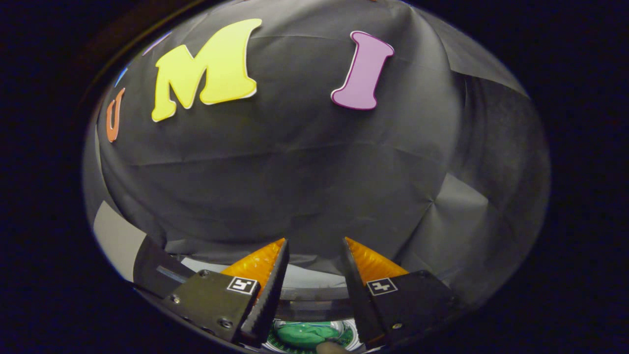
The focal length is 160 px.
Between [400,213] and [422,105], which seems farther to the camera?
[400,213]

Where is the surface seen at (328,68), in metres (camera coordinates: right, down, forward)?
(0.023, -0.322, 0.296)

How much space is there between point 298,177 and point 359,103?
1.044ft

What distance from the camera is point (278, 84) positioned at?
1.006 feet

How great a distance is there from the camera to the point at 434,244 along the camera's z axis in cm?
48.2

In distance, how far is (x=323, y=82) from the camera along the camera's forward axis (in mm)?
324

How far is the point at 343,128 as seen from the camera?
16.89 inches

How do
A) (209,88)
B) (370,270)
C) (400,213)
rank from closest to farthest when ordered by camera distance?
(370,270) → (209,88) → (400,213)

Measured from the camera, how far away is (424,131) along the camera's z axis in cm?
41.3

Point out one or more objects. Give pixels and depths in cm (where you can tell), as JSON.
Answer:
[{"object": "small tan blob", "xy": [329, 348]}, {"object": "dark flat slab", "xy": [154, 270]}, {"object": "black cloth wall", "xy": [295, 172], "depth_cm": 49.3}, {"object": "pale panel", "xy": [114, 239]}, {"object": "washing machine", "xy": [309, 294]}]

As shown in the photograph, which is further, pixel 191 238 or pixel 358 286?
pixel 191 238

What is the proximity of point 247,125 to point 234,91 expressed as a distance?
11.1 cm

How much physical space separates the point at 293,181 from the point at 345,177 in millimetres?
172

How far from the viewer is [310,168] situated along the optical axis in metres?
0.496

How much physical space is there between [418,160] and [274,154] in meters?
0.468

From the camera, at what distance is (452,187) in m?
0.441

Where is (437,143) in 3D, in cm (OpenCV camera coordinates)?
(40.0, -15.5, 42.0)

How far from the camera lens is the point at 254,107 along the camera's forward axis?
0.334m
